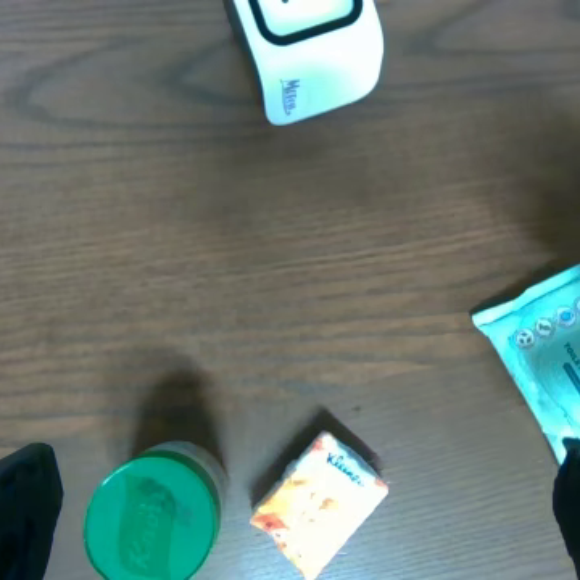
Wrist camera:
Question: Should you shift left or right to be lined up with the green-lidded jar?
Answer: left

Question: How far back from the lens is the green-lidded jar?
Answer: around 26 centimetres

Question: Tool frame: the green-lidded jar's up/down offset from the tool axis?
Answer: down 14 centimetres

